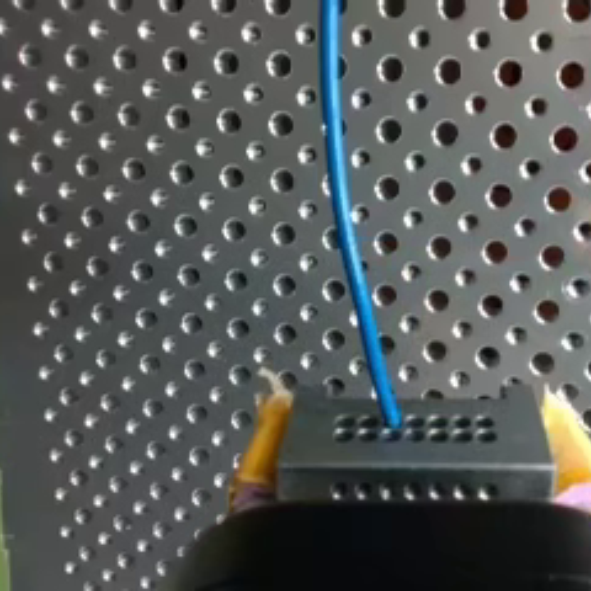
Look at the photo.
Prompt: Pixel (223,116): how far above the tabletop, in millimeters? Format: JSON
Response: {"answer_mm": 0}

